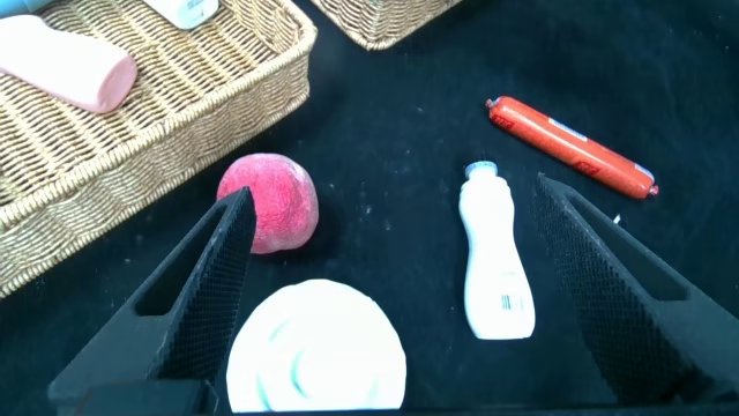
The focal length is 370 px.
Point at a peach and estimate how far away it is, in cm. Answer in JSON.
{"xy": [271, 202], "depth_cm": 22.3}
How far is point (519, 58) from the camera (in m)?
0.406
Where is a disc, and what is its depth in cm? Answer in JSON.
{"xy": [314, 354], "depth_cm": 23.4}
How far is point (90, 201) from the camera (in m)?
0.230
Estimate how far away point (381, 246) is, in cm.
29.0
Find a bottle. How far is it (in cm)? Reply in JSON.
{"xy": [494, 266], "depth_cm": 26.5}
